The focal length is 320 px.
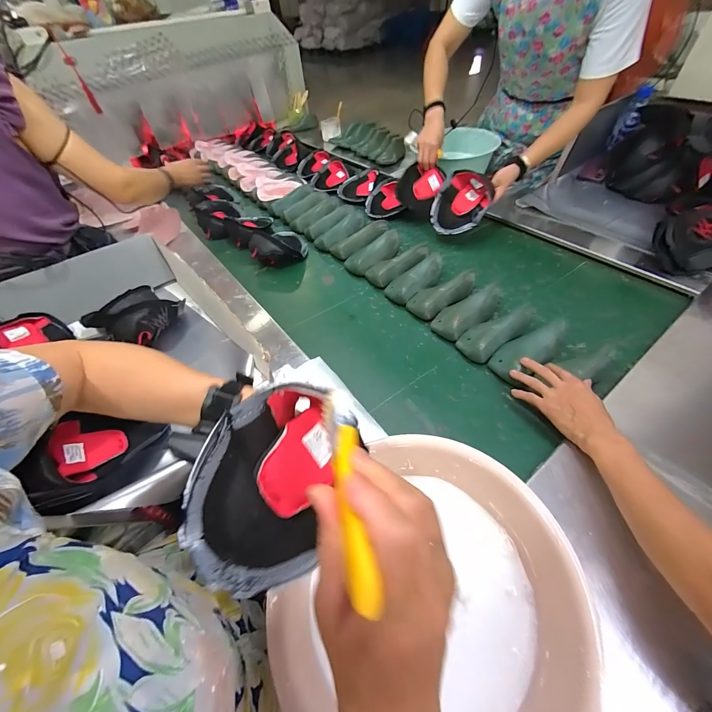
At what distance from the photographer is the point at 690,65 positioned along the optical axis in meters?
1.05

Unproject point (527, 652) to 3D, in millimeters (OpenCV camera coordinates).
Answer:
(179, 310, 330)

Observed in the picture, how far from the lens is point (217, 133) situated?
1867mm

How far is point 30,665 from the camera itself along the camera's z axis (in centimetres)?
15.8

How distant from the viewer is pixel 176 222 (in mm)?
1165

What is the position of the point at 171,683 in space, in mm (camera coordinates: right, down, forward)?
(-121, 214, 207)

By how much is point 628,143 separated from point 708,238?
53.8 cm

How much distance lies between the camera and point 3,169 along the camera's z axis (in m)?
0.68

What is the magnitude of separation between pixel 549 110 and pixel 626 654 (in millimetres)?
1350

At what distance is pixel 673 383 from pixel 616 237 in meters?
0.50

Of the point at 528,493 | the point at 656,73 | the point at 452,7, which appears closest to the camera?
the point at 528,493

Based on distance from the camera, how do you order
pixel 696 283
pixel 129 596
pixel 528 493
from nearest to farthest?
pixel 129 596 → pixel 528 493 → pixel 696 283

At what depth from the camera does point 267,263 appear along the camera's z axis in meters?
0.95

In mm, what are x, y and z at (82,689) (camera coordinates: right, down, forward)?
(-152, 185, 176)

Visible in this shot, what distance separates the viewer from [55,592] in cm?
19.2

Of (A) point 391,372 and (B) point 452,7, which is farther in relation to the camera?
(B) point 452,7

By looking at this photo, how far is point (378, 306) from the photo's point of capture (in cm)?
83.0

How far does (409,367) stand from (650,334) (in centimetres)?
52.4

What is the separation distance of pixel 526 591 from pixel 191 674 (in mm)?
347

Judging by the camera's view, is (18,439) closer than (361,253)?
Yes

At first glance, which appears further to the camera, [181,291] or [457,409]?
[181,291]

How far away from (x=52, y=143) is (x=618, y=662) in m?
1.32

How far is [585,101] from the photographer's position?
849 mm
